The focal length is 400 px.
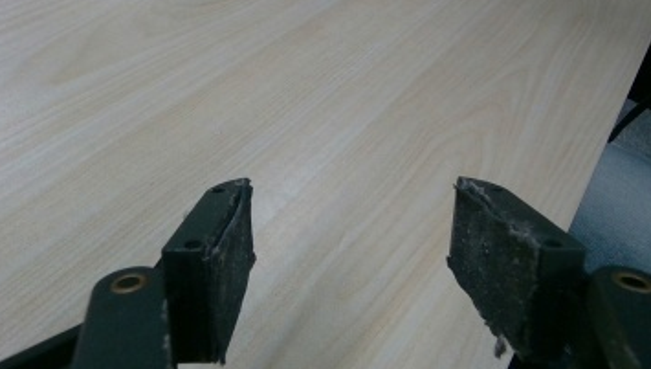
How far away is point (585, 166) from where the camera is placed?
22.8 cm

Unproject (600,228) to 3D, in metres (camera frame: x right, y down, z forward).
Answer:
(0.196, 0.031, 0.285)

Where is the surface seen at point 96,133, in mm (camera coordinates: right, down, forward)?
(-107, -24, 182)

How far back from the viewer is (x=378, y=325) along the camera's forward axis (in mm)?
154

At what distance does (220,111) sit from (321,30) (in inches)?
3.94

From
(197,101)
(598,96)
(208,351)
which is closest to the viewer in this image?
(208,351)

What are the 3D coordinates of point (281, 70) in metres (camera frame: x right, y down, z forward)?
(-0.026, -0.067, 0.231)

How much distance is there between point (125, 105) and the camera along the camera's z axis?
19.5cm

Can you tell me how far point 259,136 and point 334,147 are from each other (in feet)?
0.126

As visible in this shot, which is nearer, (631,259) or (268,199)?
(268,199)

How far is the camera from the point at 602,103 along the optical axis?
268mm

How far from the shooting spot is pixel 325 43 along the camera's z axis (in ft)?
0.833

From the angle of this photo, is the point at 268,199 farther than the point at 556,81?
No

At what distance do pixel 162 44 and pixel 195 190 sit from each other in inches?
4.10

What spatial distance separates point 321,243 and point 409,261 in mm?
39

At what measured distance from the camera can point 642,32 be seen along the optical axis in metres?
0.341

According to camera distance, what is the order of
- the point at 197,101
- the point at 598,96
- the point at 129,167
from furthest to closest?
1. the point at 598,96
2. the point at 197,101
3. the point at 129,167

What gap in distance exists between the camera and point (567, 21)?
13.02 inches

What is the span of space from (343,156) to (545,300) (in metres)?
0.137

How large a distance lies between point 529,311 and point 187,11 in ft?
0.827

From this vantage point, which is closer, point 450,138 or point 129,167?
point 129,167

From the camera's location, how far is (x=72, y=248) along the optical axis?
0.150m

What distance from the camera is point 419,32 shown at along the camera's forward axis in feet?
0.923
